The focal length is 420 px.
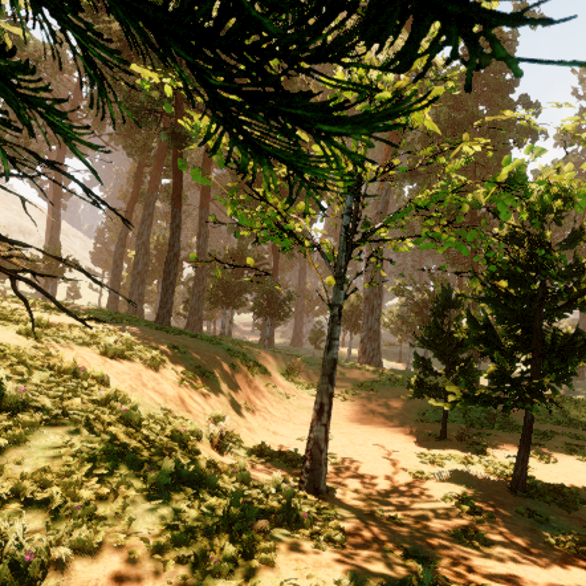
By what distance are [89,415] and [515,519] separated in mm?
9278

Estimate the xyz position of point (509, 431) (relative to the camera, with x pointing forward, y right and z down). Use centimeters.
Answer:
(1853, 1036, 663)

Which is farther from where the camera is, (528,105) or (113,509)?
(528,105)

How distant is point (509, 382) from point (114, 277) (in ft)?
108

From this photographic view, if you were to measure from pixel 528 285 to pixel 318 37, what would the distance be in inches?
520

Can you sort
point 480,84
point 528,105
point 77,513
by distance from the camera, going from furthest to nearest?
point 480,84 → point 528,105 → point 77,513

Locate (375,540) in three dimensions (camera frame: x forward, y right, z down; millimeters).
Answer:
(7051, 1499, 4467)

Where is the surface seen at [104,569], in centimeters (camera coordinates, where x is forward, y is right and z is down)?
(495, -221, 329)

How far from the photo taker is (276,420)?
53.6ft

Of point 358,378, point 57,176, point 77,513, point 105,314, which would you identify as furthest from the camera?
point 57,176

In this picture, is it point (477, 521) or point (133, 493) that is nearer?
point (133, 493)

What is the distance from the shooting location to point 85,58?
1.35 meters

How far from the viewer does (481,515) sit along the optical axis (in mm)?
8752

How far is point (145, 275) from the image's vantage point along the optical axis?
3142cm

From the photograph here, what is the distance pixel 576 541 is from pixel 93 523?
363 inches

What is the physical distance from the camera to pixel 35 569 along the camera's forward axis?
181 inches

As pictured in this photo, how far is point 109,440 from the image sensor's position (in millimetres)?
7328

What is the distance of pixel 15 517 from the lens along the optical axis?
524cm

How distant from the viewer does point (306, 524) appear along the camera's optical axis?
23.0ft

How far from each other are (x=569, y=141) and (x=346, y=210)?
52.3 m

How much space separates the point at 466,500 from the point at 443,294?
29.3ft

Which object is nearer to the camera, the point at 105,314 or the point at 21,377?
the point at 21,377

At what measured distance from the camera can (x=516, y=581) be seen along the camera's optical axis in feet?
19.4
